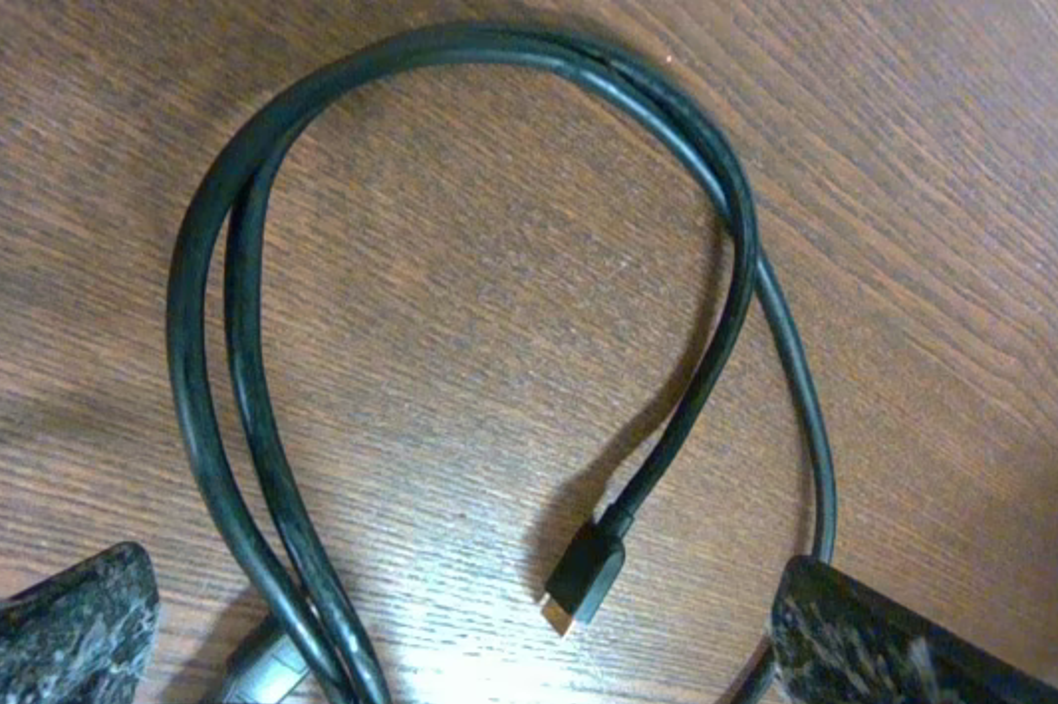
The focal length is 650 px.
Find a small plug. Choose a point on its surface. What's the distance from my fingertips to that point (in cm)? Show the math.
Where the fingertips would meet: pixel (472, 586), depth ≈ 9.5 cm
Small plug: pixel (588, 568), depth ≈ 16.4 cm
Ahead = object depth − fingertip depth = 16.4 − 9.5 = 6.9 cm
Right of the fingertips ≈ 2.9 cm
Down from the fingertips ≈ 2.0 cm
Straight-line distance = √(ahead² + right² + down²) = √(6.9² + 2.9² + 2.0²) = 7.7 cm
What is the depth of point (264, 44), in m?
0.12
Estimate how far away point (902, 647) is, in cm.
7.0
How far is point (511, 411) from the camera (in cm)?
15.8
